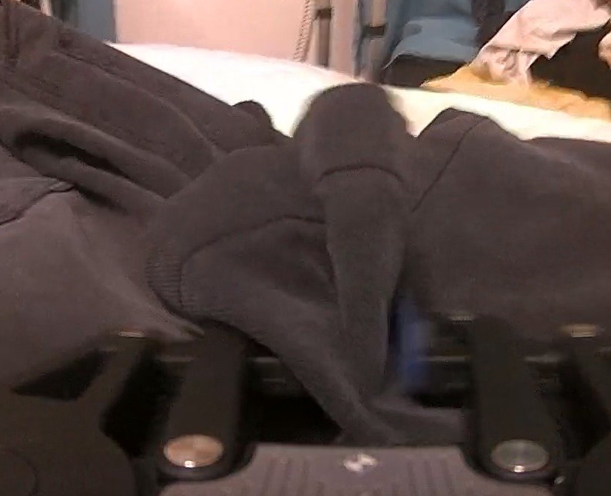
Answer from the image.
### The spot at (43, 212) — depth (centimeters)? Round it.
17 centimeters.

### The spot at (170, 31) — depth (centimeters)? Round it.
164 centimeters.

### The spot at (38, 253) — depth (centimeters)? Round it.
15 centimeters.

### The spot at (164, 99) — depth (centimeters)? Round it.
25 centimeters.

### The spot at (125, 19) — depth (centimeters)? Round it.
169 centimeters.

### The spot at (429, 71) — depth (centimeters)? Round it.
95 centimeters.

